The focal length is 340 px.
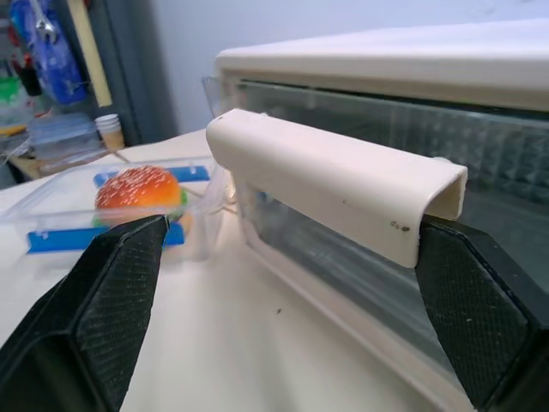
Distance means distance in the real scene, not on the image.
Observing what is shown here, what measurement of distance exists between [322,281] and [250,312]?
0.236ft

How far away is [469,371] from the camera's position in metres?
0.069

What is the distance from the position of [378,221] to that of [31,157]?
1344 mm

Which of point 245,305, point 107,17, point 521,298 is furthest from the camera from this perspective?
point 107,17

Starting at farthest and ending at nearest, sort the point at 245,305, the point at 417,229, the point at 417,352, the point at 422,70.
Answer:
1. the point at 245,305
2. the point at 417,352
3. the point at 422,70
4. the point at 417,229

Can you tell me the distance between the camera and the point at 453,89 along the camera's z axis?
0.405 ft

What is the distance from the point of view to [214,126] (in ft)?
0.559

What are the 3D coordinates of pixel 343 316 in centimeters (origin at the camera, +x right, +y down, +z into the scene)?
(4.8, 7.2, 21.9)

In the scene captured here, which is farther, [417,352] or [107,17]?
[107,17]

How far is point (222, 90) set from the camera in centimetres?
24.4

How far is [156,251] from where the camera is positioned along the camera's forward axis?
0.306ft

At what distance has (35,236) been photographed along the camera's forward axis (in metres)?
0.311

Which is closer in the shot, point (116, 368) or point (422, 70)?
point (116, 368)

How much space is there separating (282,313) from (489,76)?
212 millimetres

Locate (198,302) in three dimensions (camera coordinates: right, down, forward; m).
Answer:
(-0.061, 0.084, 0.293)

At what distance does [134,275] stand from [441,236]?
0.071 metres

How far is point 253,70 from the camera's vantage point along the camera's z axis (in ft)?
0.717

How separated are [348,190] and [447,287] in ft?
0.123

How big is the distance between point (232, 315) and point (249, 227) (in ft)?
0.237

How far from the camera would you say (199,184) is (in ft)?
1.416

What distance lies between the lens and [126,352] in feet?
0.233

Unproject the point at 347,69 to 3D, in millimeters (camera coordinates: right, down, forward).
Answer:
(36, -62, 155)
